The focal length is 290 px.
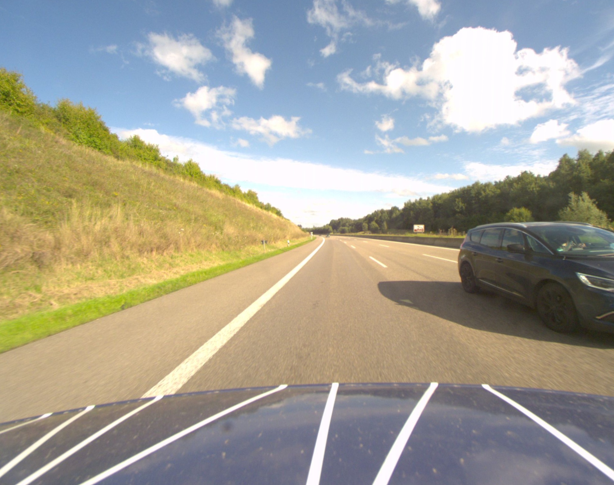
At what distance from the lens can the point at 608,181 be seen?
51.2m

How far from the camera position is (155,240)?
1509cm

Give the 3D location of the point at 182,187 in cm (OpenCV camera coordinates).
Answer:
(-1312, -588, 3277)

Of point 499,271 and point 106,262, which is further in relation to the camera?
point 106,262

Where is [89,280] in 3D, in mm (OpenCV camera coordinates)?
(-6996, 1229, 10368)

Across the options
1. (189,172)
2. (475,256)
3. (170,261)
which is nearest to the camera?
(475,256)

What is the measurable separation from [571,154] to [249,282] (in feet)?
277

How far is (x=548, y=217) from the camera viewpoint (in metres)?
62.2

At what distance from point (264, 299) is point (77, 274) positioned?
674 centimetres

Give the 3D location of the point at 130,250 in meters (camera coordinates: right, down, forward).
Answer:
(-7.42, 0.32, 13.38)

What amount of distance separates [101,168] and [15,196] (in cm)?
1119

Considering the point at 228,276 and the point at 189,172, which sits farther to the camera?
the point at 189,172

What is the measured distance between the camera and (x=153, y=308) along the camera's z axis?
24.6ft

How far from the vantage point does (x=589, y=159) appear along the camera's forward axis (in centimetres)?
5989

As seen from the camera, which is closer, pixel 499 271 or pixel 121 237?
pixel 499 271

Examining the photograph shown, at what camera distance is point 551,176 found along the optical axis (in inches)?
2648

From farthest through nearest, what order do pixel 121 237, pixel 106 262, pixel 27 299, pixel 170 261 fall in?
pixel 170 261 → pixel 121 237 → pixel 106 262 → pixel 27 299

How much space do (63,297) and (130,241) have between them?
195 inches

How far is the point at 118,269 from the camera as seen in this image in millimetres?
11899

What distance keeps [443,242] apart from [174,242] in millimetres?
23297

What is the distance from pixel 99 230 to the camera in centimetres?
1270

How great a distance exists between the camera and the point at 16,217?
9678 mm

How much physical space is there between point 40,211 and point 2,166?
4.35 m
